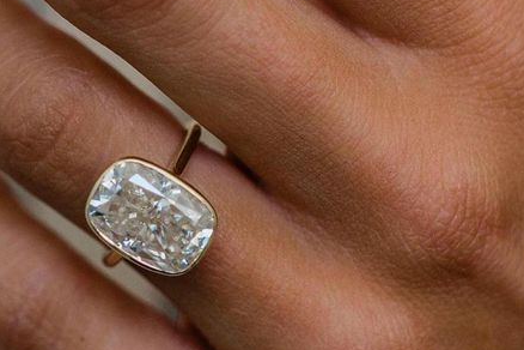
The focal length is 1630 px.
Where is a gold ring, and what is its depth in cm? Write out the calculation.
Location: (152, 212)
Endpoints: (102, 173), (203, 254)
Apparent size = sqrt((203 - 102)^2 + (254 - 173)^2) = 129 px
Real size ≈ 1.5 cm
Depth = focal length * real size / apparent size = 1630 * 1.5 / 129 = 19.0 cm
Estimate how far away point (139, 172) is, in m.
0.19
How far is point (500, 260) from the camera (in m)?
0.19
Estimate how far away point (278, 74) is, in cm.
18.4
